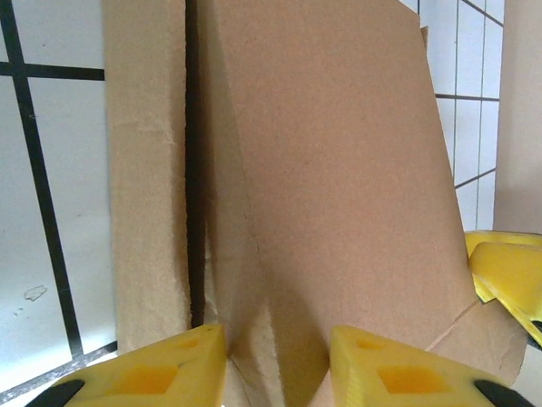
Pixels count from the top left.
### Give the 3D distance separating pixel [229, 267] and pixel [308, 78]. Roughly is fine.
~63 millimetres

### Give me the range from the camera to pixel [308, 78]. Roughly is fine.
~113 millimetres

### how about pixel [323, 383], is it farther than 200 millimetres from the camera
(Y/N)
N

### Where along the depth axis is pixel [509, 14], counting from the camera? Roughly is fine.
~516 millimetres

